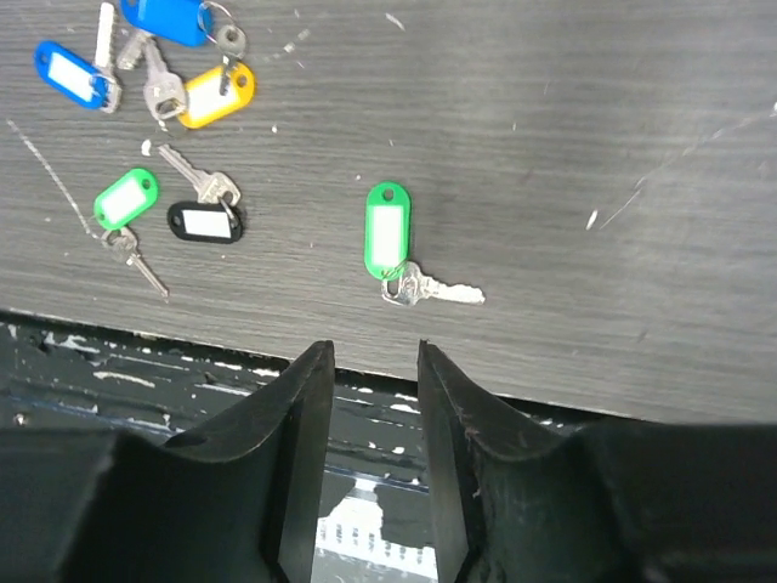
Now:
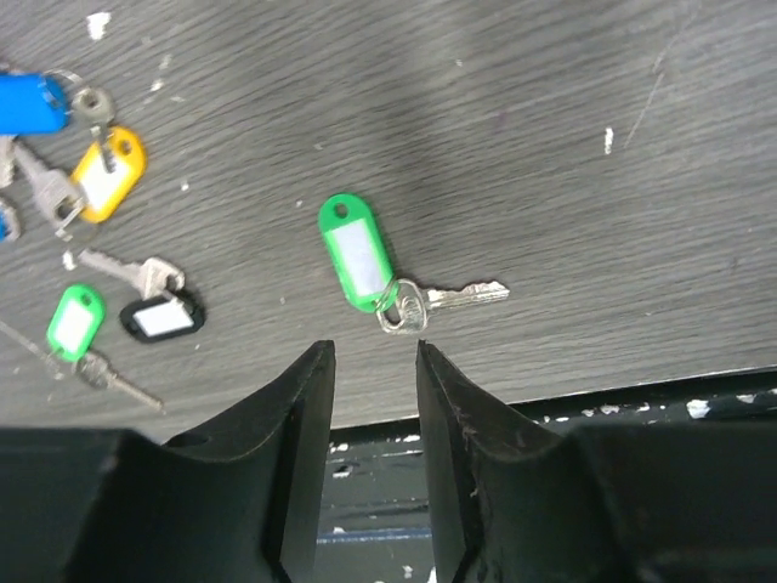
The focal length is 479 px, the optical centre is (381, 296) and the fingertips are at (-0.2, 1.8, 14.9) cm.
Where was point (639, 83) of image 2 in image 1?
[624, 191]
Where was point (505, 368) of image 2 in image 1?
[459, 358]
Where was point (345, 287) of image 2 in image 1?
[366, 253]
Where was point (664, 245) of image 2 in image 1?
[601, 306]
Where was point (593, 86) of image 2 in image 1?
[595, 180]
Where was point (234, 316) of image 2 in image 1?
[266, 243]
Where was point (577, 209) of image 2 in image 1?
[553, 259]
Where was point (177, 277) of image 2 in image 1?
[234, 195]
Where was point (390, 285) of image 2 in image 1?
[401, 264]
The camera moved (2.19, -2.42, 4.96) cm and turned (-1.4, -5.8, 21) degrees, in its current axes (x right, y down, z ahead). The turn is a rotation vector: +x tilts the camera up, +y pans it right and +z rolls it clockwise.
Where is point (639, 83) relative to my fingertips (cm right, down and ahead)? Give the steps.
Match in image 1: (624, 191)
Lens distortion: small, but there's too little parallax to triangulate reliably
Estimated depth: about 14.3 cm
Right of the camera: about 7.8 cm
Down from the camera: about -6.5 cm
Offset = (right, down, depth) - fingertips = (7.8, -6.5, 14.3) - (-0.2, 1.8, 14.9) = (8.0, -8.3, -0.6) cm
Would closing now pinch that exact spot? no
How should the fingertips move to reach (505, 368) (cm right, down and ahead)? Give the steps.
Match in image 1: (459, 358)
Lens distortion: small
Corrected for the turn = (459, 358) rotated by (1.4, 5.8, -21) degrees = (524, 306)
Shift in y = 306 - 368 = -62 px
Pixels from centre = 306 - 296 = 10 px
Depth = (focal length * move down - pixels from centre * move ahead) / shift = (479 * (-2.42) - 10 * 4.96) / (-62) = (-1159.18 - 49.6) / (-62) = -1208.78 / (-62) = 19.5 cm
Right of the camera = (x - centre x) * depth / focal length = (505 - 381) * 19.5 / 479 = 5.0 cm
Down from the camera = (y - centre y) * depth / focal length = (368 - 296) * 19.5 / 479 = 2.9 cm
Offset = (right, down, depth) - fingertips = (5.0, 2.9, 19.5) - (-0.2, 1.8, 14.9) = (5.2, 1.1, 4.6) cm
Would closing now pinch that exact spot? no
